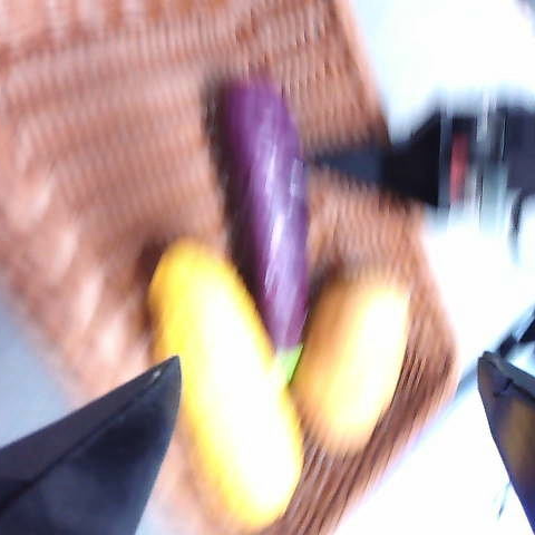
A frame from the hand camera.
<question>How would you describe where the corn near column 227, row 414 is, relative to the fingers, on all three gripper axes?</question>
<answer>5.0 centimetres left, 8.2 centimetres down, 9.3 centimetres forward</answer>
